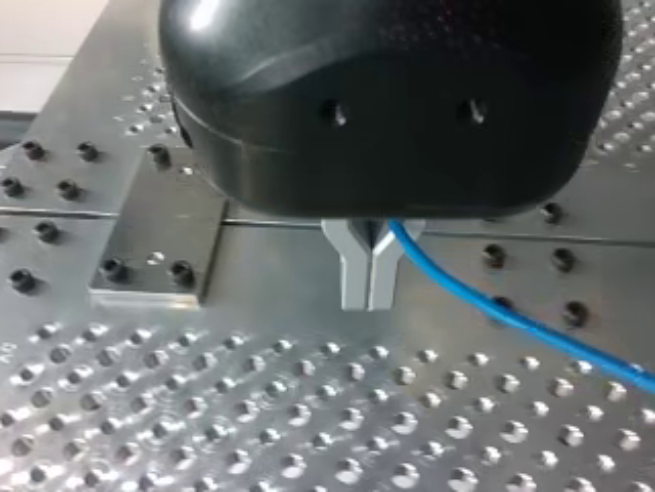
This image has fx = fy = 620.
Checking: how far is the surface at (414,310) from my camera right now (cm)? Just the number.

26.7

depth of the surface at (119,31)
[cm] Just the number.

43.1

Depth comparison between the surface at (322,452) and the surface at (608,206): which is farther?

surface at (608,206)

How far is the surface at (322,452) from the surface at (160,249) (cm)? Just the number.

12.2

